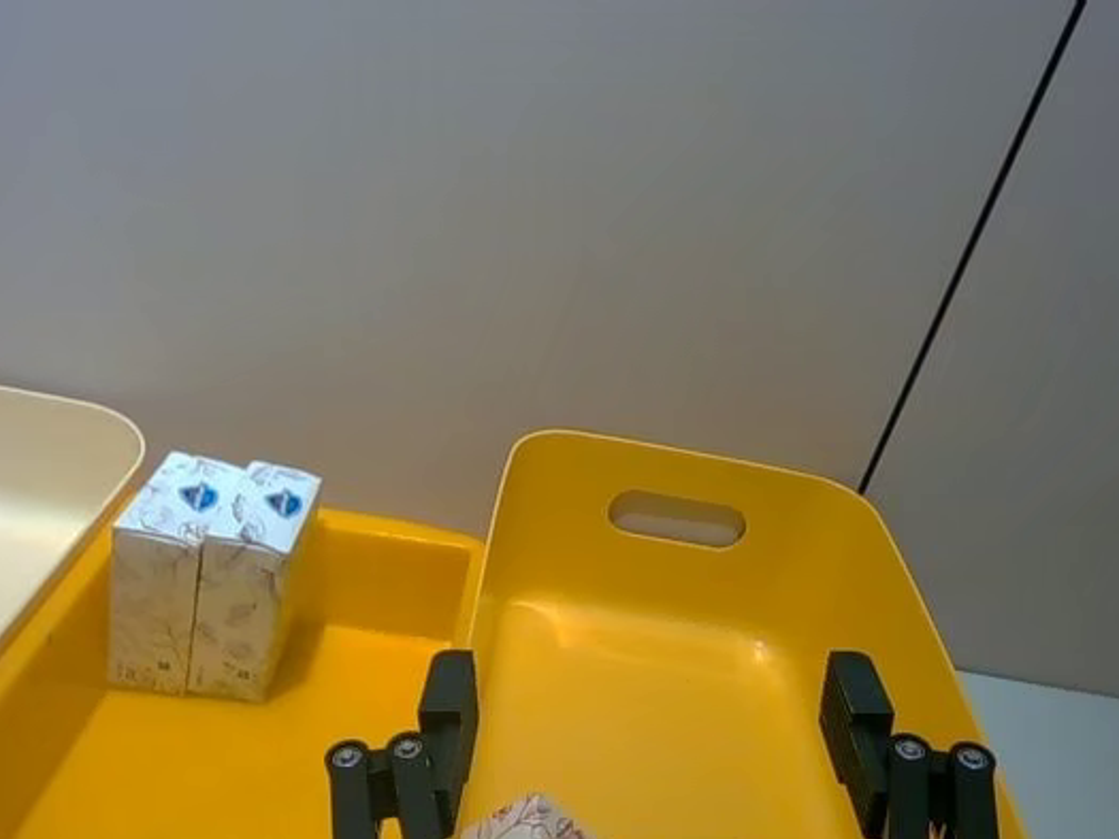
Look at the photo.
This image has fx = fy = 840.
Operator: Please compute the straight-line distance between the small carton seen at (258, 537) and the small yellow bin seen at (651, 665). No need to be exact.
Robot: 24 cm
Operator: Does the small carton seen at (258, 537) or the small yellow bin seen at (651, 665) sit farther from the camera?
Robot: The small yellow bin
